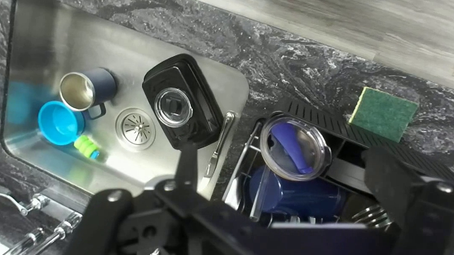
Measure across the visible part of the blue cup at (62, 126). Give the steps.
Actual size: about 12.5 cm
Opposite edges: (38, 113), (79, 135)
Size in the image = sqrt((79 - 38)^2 + (135 - 113)^2) = 47 px
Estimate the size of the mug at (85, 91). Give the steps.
Actual size: about 11.3 cm
Opposite edges: (76, 111), (97, 68)
Size in the image = sqrt((97 - 76)^2 + (111 - 68)^2) = 48 px
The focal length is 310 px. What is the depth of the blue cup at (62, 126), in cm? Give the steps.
Depth = focal length * actual size / size in the image = 310 * 12.5 / 47 = 82.4 cm
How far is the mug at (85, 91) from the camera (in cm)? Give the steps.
Depth = focal length * actual size / size in the image = 310 * 11.3 / 48 = 73.0 cm
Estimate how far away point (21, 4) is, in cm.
68.0
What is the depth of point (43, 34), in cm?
77.1
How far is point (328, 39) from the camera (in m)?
0.559
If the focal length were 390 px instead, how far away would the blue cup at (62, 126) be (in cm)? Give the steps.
Depth = focal length * actual size / size in the image = 390 * 12.5 / 47 = 103.7 cm
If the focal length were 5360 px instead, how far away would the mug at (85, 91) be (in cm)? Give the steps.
Depth = focal length * actual size / size in the image = 5360 * 11.3 / 48 = 1261.8 cm
